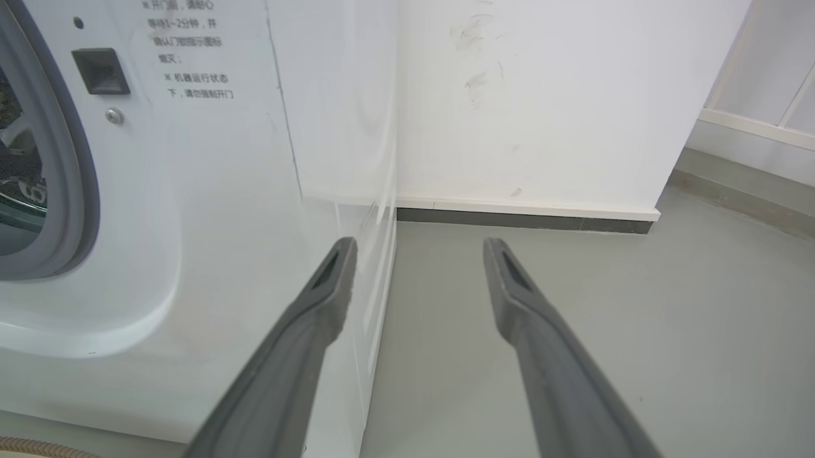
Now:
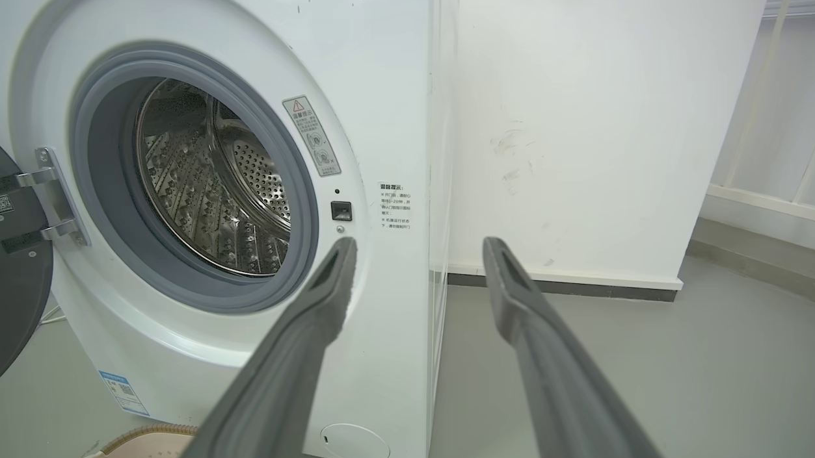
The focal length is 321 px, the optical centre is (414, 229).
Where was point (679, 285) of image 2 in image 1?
[656, 216]
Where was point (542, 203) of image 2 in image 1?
[511, 118]
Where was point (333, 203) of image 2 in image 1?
[79, 54]
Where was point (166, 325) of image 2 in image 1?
out of view
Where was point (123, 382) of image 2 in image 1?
out of view
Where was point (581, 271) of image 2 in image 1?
[552, 202]
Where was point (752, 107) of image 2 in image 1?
[751, 13]
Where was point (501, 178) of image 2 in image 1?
[462, 84]
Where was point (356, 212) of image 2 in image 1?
[128, 70]
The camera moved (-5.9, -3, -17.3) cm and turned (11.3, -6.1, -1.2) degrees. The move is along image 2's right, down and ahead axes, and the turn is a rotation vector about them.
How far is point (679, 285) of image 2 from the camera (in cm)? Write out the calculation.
In image 1: (656, 216)
Lens distortion: too large to triangulate
Estimated depth ≈ 90.8 cm
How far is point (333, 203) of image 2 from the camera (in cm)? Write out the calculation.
In image 1: (79, 54)
Lens distortion: too large to triangulate
Estimated depth ≈ 35.3 cm
